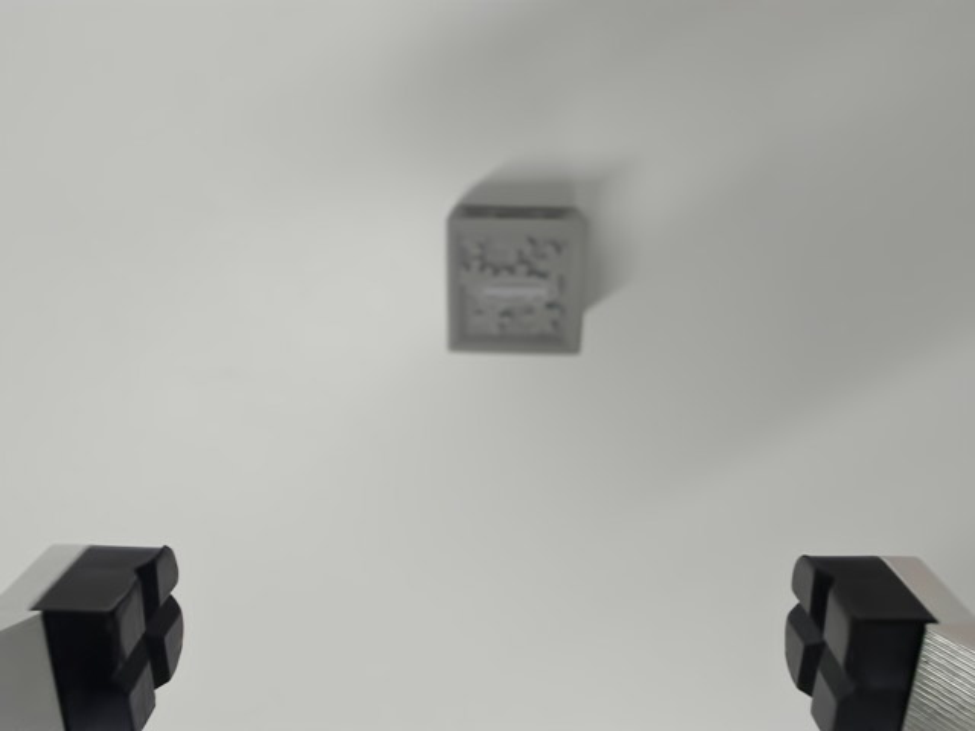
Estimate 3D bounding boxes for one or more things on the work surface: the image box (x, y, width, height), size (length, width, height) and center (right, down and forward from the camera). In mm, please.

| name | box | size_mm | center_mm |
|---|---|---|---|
| gray cube | [448, 204, 139, 149] | [55, 52, 53] | [13, -40, 330] |

